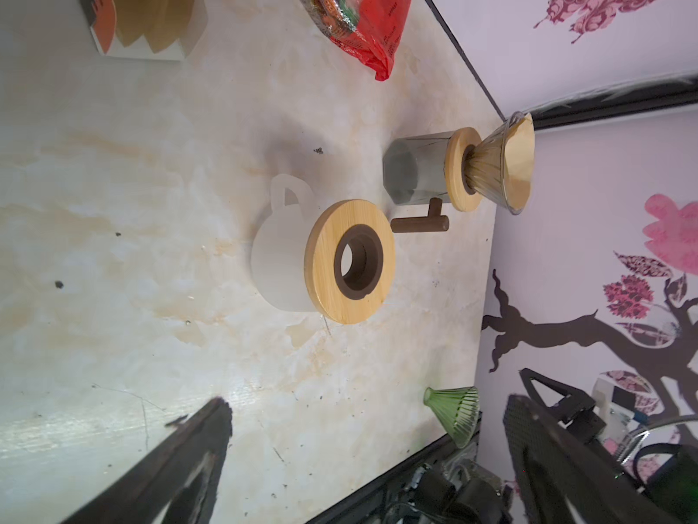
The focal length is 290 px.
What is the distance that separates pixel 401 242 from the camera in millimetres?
456

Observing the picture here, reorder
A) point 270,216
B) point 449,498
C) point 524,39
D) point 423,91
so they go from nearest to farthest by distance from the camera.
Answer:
point 270,216 < point 423,91 < point 449,498 < point 524,39

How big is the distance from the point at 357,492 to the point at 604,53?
0.863m

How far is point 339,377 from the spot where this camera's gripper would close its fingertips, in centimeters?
30.8

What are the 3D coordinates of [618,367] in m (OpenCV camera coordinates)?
(0.563, 0.206, 0.585)

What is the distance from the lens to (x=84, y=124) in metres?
0.199

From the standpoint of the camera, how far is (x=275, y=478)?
335 mm

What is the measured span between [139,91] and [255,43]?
0.111 m

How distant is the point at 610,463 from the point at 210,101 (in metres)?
0.554

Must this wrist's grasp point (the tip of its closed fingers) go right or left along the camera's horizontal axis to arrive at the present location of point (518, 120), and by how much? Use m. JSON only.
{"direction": "right", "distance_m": 0.183}

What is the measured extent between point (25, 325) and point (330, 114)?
30.0 centimetres

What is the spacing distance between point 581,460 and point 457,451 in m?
0.735

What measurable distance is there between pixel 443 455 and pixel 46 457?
0.626 m

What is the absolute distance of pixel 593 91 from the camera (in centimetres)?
63.1

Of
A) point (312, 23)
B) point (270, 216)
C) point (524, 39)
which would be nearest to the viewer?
point (270, 216)

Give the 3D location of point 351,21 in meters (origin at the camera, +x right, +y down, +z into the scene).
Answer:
(0.003, -0.232, 0.293)

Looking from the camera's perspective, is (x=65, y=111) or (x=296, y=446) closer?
(x=65, y=111)

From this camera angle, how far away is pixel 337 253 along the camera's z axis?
23.3cm

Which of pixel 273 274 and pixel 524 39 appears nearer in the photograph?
pixel 273 274

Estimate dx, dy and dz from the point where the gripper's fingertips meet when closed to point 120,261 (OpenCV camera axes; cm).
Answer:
(-16.8, -4.7, 12.4)

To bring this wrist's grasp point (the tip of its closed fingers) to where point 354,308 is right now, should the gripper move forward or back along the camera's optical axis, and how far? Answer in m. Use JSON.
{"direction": "forward", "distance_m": 0.157}

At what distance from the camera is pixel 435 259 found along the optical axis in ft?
1.753

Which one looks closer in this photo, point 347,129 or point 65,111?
point 65,111

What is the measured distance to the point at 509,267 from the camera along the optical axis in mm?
755

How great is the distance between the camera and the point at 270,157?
0.292 meters

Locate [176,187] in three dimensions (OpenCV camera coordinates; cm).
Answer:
(-13.6, -5.5, 23.9)

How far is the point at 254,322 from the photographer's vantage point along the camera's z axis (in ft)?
0.977
